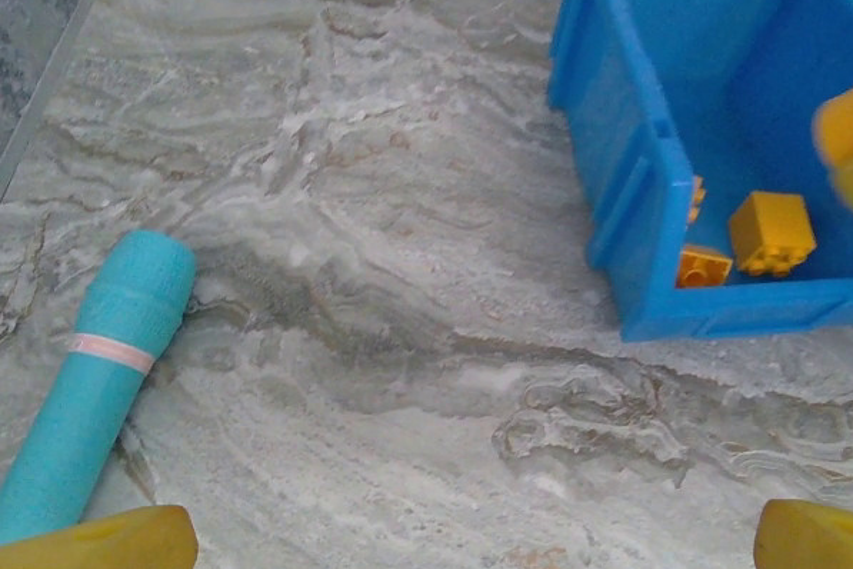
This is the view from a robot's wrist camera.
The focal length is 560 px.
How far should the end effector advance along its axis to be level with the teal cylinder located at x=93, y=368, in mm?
The teal cylinder located at x=93, y=368 is 151 millimeters ahead.
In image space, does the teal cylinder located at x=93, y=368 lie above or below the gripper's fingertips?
The teal cylinder located at x=93, y=368 appears above the gripper's fingertips in the picture.
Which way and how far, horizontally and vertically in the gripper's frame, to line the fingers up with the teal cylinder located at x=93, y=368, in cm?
Move 17.4 centimeters to the left and 5.7 centimeters down.
